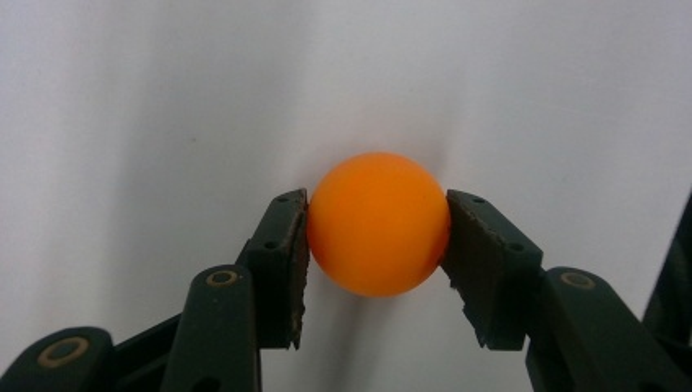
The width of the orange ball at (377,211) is 3 centimeters.
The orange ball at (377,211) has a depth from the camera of 8 centimeters.
